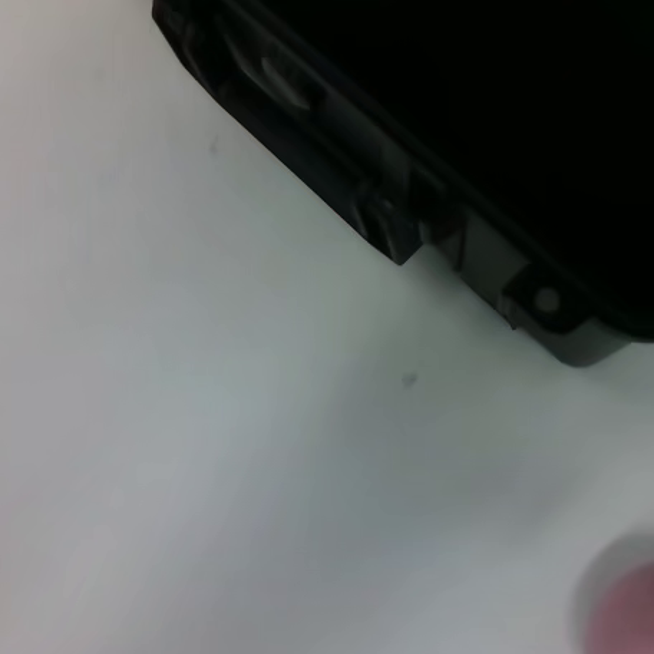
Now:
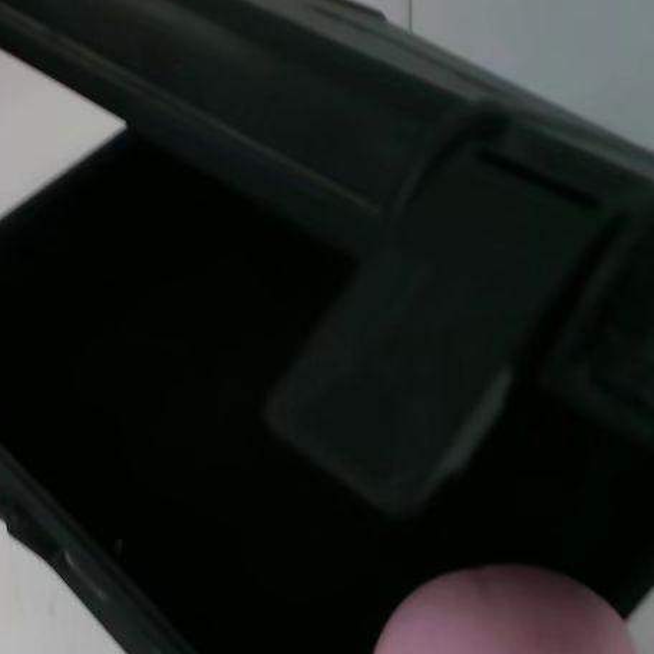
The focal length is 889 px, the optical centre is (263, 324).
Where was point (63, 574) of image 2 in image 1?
[234, 107]
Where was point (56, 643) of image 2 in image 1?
[225, 181]
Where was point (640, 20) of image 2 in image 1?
out of view
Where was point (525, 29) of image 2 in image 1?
out of view
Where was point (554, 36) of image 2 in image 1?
out of view
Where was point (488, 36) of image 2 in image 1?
out of view
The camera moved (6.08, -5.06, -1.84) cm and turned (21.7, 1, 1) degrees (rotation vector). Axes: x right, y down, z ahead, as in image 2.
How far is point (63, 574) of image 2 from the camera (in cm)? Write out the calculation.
Same point in image 1: (234, 107)
Lens distortion: small
Without the rotation = (234, 107) rotated by (-21.7, -1, -1) degrees = (218, 449)
Parallax in x = 218 − 63 = 155 px
Pixels from centre = 218 − 263 = -45 px
Depth = (focal length × move right − pixels from centre × move ahead) / parallax = (889 × 6.08 − (-45) × (-1.84)) / 155 = (5405.12 − 82.8) / 155 = 5322.32 / 155 = 34.3 cm
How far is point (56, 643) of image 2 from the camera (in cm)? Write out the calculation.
Same point in image 1: (225, 181)
Lens distortion: small
Without the rotation = (225, 181) rotated by (-21.7, -1, -1) degrees = (209, 523)
Parallax in x = 209 − 56 = 153 px
Pixels from centre = 209 − 263 = -54 px
Depth = (focal length × move right − pixels from centre × move ahead) / parallax = (889 × 6.08 − (-54) × (-1.84)) / 153 = (5405.12 − 99.36) / 153 = 5305.76 / 153 = 34.7 cm
